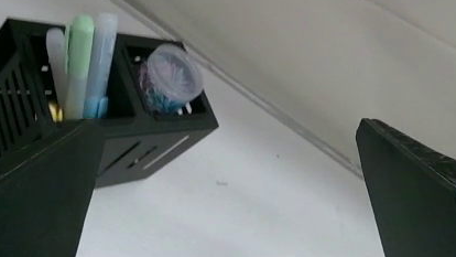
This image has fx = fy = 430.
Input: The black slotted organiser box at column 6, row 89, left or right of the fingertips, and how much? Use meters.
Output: 0.180 m to the left
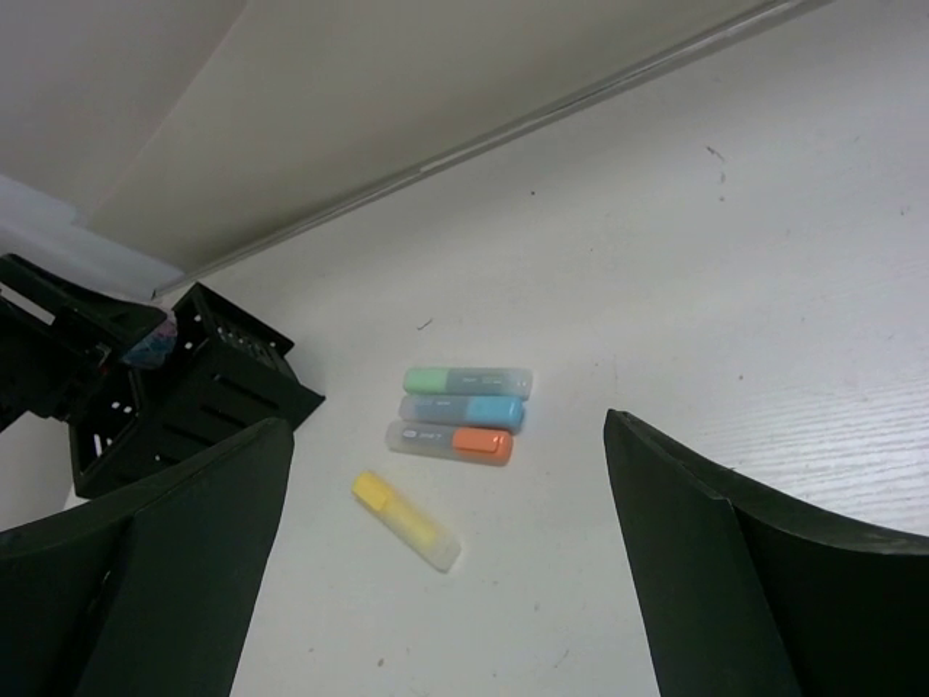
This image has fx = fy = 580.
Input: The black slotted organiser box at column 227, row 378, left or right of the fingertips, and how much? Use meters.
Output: 0.203 m to the left
